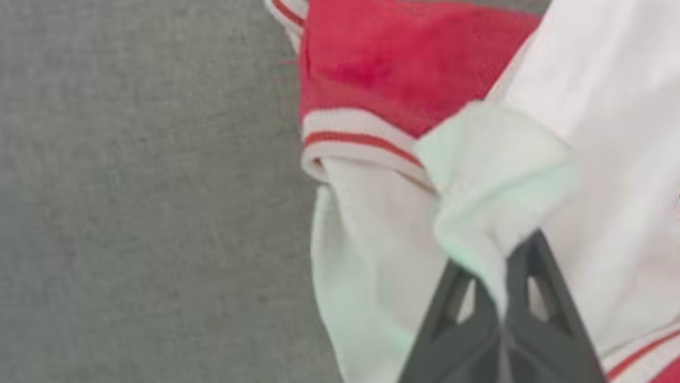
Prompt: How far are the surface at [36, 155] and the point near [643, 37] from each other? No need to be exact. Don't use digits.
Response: Eighteen centimetres.

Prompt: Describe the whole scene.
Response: A red and white garment with striped ribbed trim lies on a plain grey fabric-like surface. A dark gripper reaches in from the bottom and pinches a pale, slightly greenish fold of cloth. The left side of the view is just the empty grey surface.

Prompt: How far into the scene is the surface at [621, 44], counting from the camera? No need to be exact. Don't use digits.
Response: Twelve centimetres.

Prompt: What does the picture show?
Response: A dark gripper holds a fold of pale cloth above a red and white garment on a grey surface.

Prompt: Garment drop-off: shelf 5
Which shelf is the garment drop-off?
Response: Shelf 5

